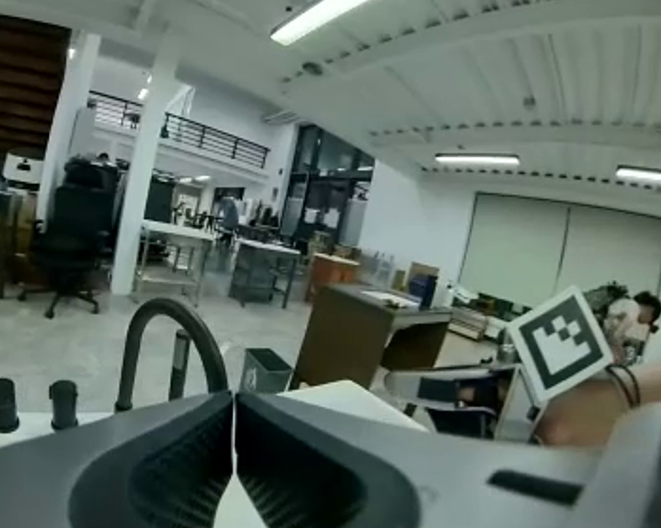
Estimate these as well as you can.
Pixel column 281, row 316 and pixel column 146, row 237: which is further from the camera? Format: JSON

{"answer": "pixel column 281, row 316"}

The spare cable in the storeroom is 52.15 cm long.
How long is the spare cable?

The spare cable is 52.15 cm long.

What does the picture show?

A wide view of a bright workshop-like room with desks, an office chair and a balcony, with dark gripper jaws in front and a hand near a square marker on the right.

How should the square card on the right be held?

By its edges, without bending it.

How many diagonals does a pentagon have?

A pentagon has five diagonals.

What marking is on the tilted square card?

It has a black-and-white blocky pattern inside a thick black square border.

Please tell me whether pixel column 254, row 133 or the spout at column 131, row 360 is farther from the camera. Format: JSON

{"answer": "pixel column 254, row 133"}

